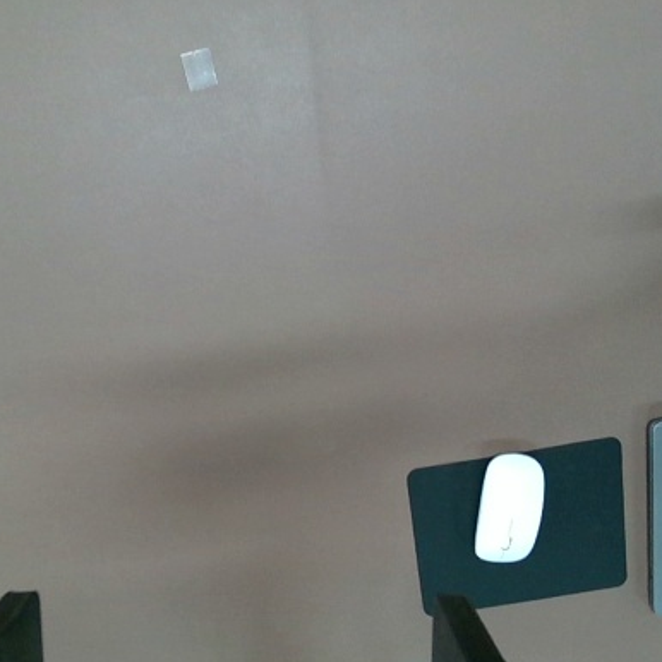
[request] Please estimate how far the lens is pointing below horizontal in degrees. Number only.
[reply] 77
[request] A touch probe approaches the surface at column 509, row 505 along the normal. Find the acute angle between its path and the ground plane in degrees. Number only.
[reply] 86
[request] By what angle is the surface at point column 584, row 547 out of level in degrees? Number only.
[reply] 0
